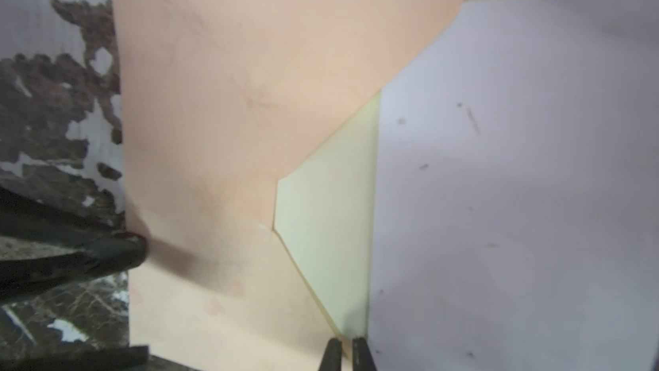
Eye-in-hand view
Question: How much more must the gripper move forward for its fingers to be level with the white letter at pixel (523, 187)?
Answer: 0.008 m from the fingertips.

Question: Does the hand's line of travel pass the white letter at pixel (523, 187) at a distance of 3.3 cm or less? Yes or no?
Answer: no

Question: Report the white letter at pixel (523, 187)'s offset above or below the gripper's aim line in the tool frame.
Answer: You'd move 0.049 m up.

